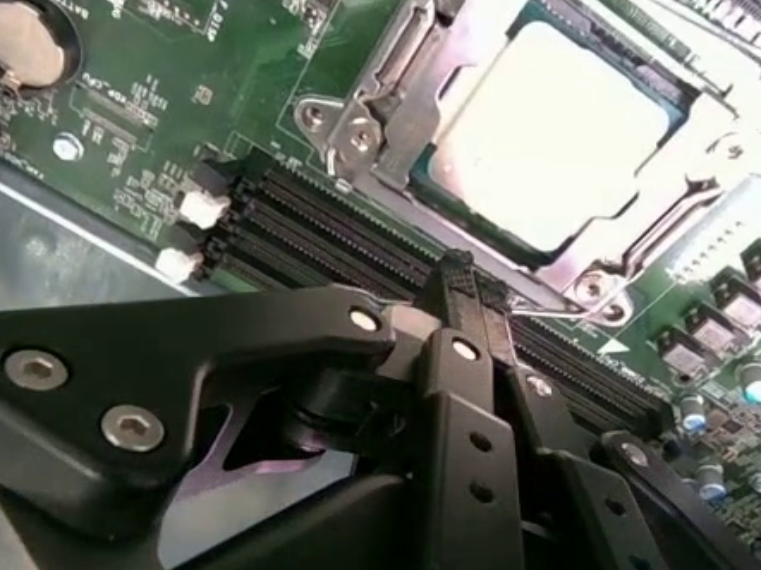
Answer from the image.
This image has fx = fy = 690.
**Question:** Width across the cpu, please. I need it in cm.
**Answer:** ~4.2cm

